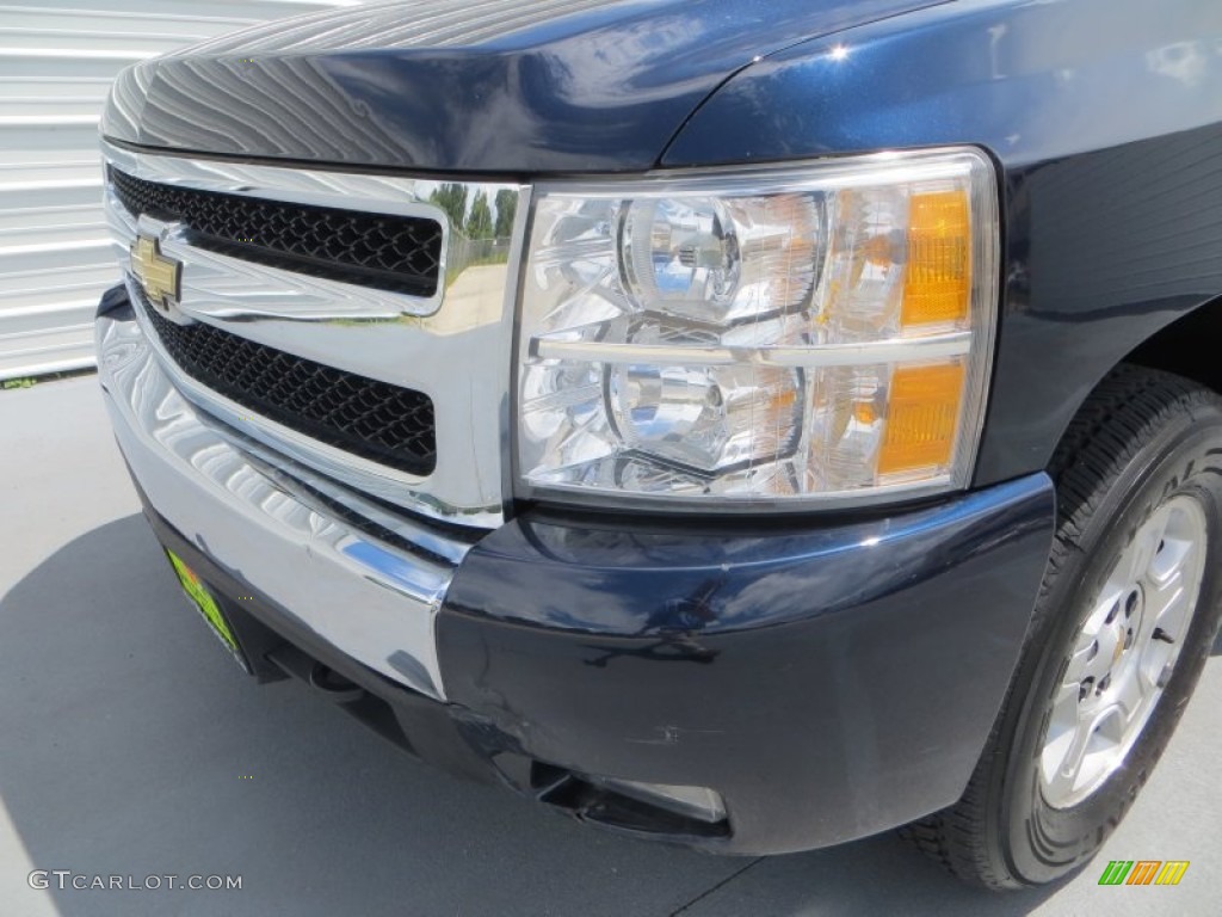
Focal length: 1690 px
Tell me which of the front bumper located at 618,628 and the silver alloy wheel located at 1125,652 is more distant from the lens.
The silver alloy wheel.
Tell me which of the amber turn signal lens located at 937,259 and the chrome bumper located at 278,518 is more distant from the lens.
The chrome bumper.
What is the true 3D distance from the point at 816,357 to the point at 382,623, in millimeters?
534mm.
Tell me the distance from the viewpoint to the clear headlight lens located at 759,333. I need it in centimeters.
162.9cm.
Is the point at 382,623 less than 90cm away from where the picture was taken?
No.
